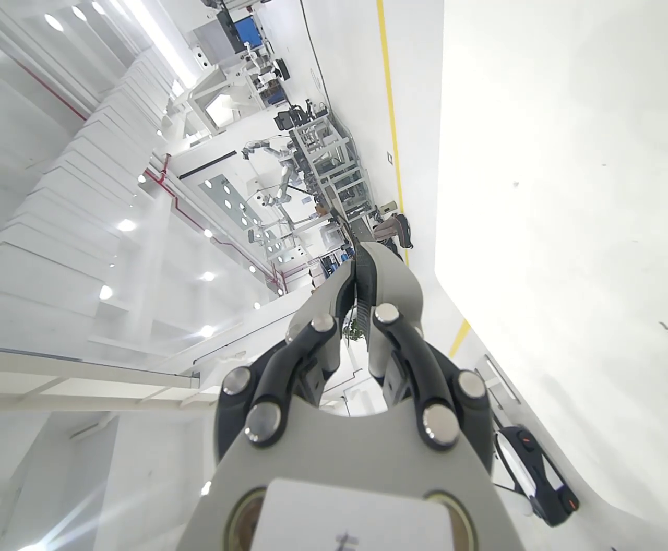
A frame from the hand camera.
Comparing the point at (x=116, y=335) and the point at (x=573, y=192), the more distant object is the point at (x=116, y=335).
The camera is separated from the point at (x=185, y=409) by 470 cm.
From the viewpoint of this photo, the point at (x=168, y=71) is 530 cm away.
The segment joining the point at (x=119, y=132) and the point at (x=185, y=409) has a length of 539 cm.
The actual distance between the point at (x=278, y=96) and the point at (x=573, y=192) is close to 679 cm.
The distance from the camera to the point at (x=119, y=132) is 418 cm.
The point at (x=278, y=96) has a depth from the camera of 551 cm.
